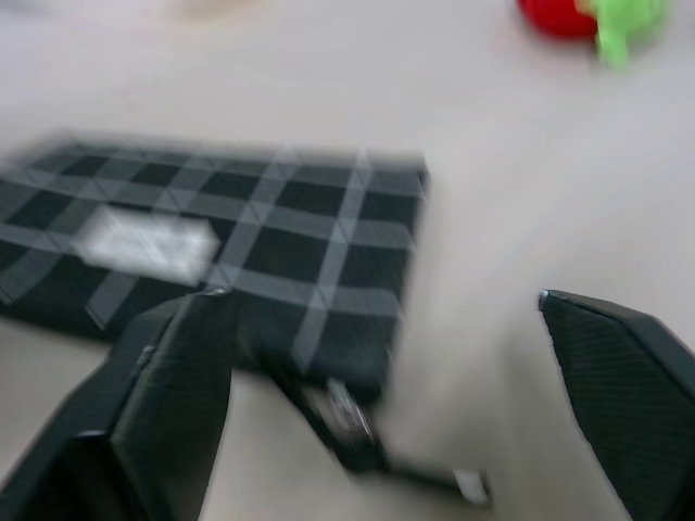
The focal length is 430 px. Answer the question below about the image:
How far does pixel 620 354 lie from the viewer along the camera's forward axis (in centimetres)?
7.2

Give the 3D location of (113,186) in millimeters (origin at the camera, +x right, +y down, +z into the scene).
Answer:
(-110, -36, 204)

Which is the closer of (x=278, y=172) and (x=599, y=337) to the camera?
(x=599, y=337)

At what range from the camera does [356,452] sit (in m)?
0.115

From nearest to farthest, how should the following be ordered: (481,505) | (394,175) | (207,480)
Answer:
(207,480), (481,505), (394,175)

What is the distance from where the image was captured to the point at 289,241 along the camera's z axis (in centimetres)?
16.7

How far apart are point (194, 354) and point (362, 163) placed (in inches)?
5.65

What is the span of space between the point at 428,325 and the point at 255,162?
0.377ft

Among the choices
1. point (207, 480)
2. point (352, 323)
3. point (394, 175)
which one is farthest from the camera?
point (394, 175)

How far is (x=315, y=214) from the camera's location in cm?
17.6

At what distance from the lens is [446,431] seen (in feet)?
0.382

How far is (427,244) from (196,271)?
0.091 meters

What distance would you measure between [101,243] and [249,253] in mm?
65

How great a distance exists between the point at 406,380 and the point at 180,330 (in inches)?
3.23

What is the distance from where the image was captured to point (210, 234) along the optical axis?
173 mm

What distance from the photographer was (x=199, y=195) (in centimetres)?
19.1

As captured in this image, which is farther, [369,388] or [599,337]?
[369,388]

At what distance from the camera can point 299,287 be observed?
0.151 meters

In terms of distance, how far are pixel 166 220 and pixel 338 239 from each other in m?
0.075

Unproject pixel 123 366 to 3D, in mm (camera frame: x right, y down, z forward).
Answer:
(-32, 15, 61)

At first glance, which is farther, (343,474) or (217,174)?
(217,174)

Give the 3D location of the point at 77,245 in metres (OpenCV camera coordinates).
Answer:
(-0.111, -0.006, 0.177)

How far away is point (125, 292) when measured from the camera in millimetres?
157
